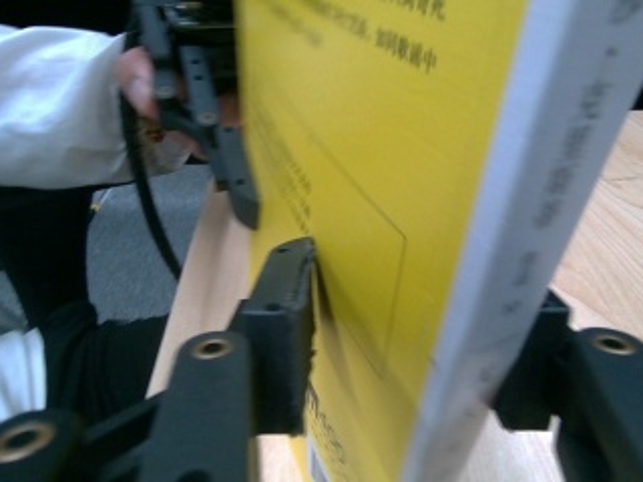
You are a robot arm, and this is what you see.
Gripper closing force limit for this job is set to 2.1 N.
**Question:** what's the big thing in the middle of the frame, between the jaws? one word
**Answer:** Book

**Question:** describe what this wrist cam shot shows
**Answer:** A black gripper holds a yellow book with a pale spine upright by a light wooden table, with a person in white sleeves holding another black device behind it.

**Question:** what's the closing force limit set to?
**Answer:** The closing force limit is 2.1 N.

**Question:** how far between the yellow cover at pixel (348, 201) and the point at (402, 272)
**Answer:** Approximately 2.1 centimeters.

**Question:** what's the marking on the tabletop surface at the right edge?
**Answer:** It has a light wood grain pattern.

